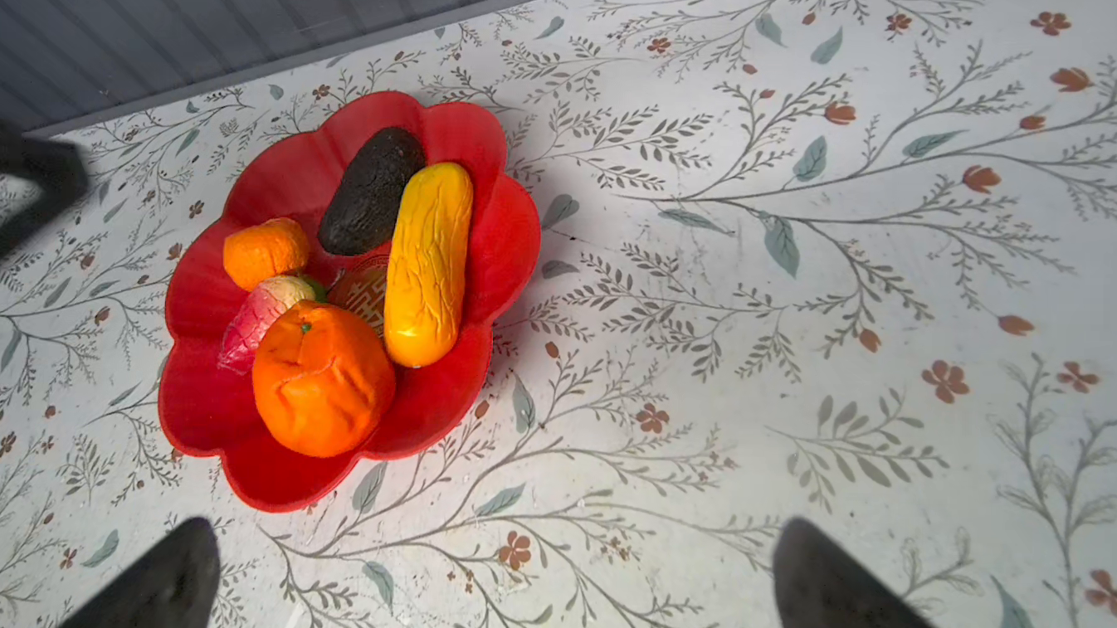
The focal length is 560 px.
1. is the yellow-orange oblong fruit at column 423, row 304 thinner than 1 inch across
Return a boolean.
false
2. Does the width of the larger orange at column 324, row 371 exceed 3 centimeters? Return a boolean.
true
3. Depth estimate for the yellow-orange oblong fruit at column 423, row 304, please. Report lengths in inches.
roughly 12.3 inches
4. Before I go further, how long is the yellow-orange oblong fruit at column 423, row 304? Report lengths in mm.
roughly 116 millimeters
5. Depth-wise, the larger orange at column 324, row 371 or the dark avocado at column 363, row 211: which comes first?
the larger orange
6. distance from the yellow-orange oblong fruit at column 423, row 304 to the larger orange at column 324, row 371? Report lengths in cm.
roughly 6.2 centimeters
